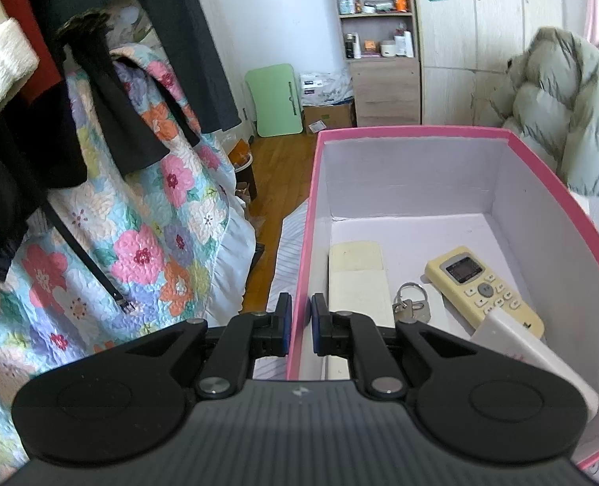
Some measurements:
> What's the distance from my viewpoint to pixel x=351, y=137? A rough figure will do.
0.27 m
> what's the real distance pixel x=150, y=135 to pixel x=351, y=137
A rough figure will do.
0.66 m
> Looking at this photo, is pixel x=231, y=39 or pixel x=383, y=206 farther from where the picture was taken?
pixel x=231, y=39
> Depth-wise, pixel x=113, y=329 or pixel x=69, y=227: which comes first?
pixel x=69, y=227
